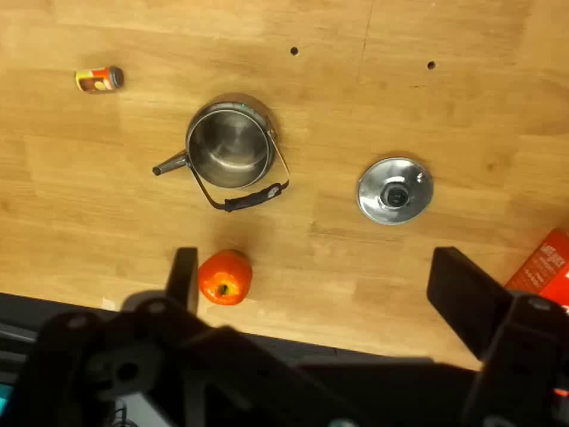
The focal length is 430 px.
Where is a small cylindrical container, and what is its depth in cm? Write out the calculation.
Location: (99, 80)
Edge pixels: (76, 82), (124, 77)
Span in pixels = sqrt((124 - 76)^2 + (82 - 77)^2) = 48 px
Actual span: about 6.1 cm
Depth = focal length * actual span / span in pixels = 430 * 6.1 / 48 = 54.6 cm
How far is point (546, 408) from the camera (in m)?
0.07
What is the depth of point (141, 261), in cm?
70.6
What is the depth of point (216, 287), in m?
0.60
